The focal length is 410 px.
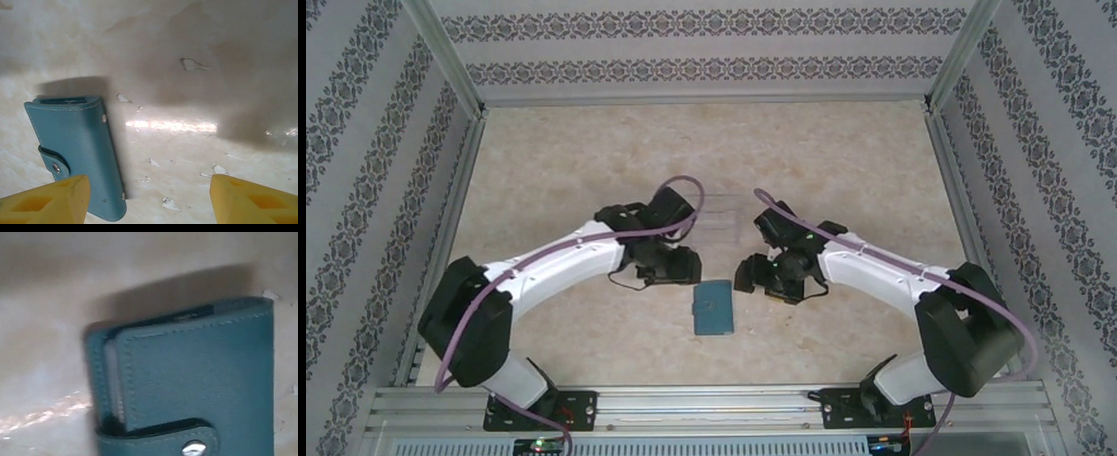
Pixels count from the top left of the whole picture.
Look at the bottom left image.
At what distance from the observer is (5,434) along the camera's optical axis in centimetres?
16.1

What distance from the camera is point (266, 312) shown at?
16.4 cm

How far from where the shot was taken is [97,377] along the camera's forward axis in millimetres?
165

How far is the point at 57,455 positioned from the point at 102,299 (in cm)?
6.9

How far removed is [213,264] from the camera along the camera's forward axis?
7.01 inches

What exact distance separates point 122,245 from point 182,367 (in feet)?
0.173

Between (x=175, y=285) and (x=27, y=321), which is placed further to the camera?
(x=175, y=285)

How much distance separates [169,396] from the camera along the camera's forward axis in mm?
164

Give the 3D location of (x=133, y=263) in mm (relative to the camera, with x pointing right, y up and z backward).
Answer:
(-7, 32, -164)

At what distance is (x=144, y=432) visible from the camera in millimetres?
164

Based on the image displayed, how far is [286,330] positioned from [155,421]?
0.082 metres

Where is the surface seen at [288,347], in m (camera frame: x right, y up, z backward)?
(0.066, -0.002, -0.206)

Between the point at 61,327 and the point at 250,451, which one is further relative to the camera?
the point at 250,451

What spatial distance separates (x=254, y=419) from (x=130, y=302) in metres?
0.073

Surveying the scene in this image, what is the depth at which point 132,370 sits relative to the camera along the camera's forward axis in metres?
0.158

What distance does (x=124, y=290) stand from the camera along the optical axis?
165 mm
